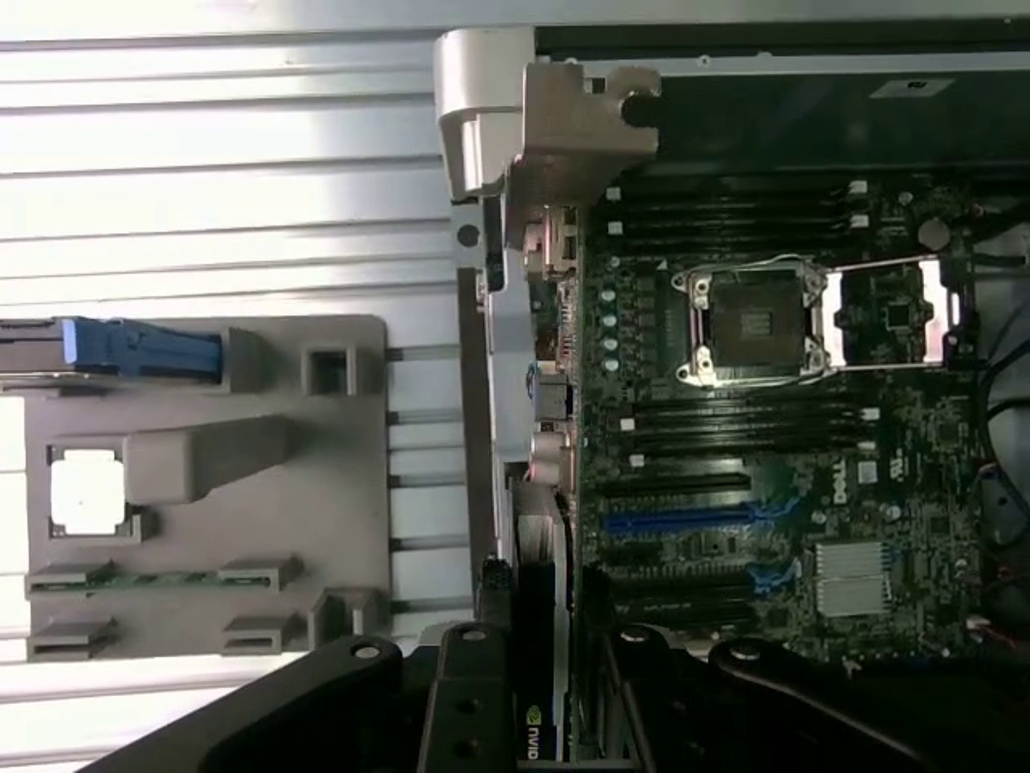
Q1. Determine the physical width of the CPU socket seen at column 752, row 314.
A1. 8.2 centimeters

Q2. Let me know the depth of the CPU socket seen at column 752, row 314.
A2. 38.5 centimeters

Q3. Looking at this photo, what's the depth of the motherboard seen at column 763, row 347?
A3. 38.6 centimeters

